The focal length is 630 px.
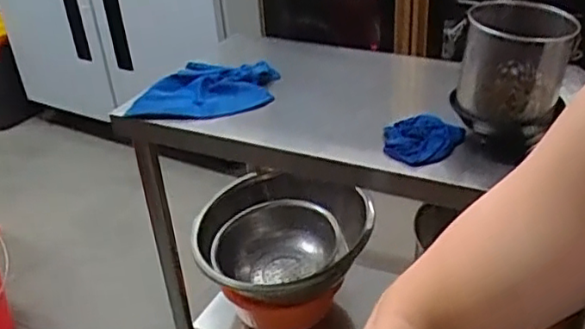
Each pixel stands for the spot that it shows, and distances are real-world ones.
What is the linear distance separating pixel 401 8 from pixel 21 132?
5.526ft

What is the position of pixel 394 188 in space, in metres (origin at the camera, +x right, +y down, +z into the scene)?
(0.179, 0.042, 1.098)

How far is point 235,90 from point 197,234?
48.4 centimetres

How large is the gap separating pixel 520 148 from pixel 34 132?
225.1cm

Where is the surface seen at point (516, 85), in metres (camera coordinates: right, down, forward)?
(0.374, -0.131, 1.035)

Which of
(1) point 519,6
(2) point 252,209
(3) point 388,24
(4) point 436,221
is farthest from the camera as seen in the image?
(3) point 388,24

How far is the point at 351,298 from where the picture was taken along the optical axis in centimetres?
163.4

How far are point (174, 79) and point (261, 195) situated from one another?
0.491 metres

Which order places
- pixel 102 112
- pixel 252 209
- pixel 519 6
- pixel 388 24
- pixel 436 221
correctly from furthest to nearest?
1. pixel 102 112
2. pixel 388 24
3. pixel 252 209
4. pixel 436 221
5. pixel 519 6

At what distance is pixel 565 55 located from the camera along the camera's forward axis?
100.8 centimetres

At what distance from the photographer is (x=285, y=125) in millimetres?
1456

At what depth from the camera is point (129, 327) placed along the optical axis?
1.780 metres

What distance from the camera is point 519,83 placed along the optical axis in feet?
3.393

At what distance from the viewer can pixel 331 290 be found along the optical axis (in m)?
1.581

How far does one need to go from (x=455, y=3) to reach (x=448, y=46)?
17.1cm

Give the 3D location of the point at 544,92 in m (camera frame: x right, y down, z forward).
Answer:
(0.423, -0.121, 1.040)

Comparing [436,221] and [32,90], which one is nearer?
[436,221]

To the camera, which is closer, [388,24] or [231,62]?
[231,62]

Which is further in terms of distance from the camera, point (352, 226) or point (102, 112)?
point (102, 112)

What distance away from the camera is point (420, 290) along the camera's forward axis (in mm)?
391

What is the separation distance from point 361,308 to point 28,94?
1.767 m

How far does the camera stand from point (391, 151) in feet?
3.570

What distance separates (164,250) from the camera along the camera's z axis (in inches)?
62.80
